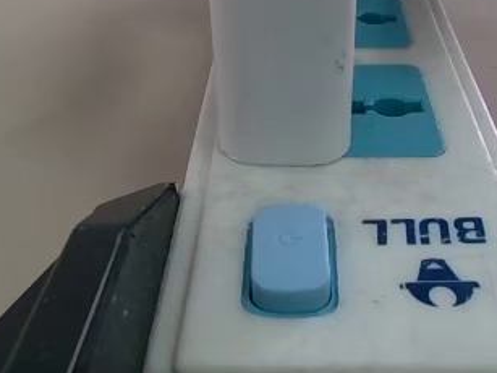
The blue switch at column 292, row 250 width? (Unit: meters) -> 0.012
